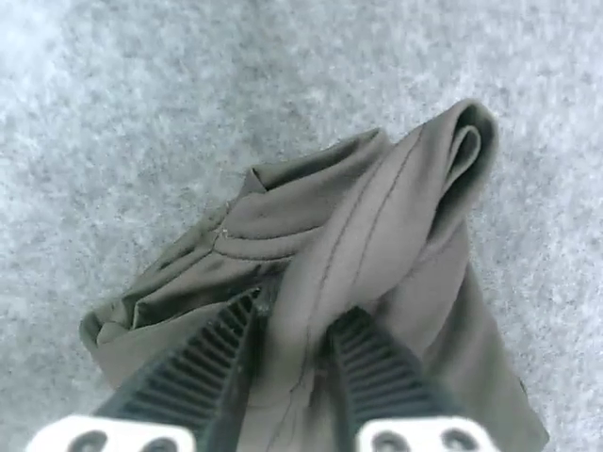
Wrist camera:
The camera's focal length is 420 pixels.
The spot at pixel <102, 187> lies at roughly 15.6 cm from the camera.
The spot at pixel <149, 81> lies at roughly 15.0 cm from the camera.
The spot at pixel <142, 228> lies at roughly 16.1 cm from the camera.
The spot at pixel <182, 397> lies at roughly 8.5 cm from the camera.
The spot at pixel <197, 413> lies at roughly 8.1 cm from the camera.
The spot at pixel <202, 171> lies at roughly 15.9 cm from the camera.
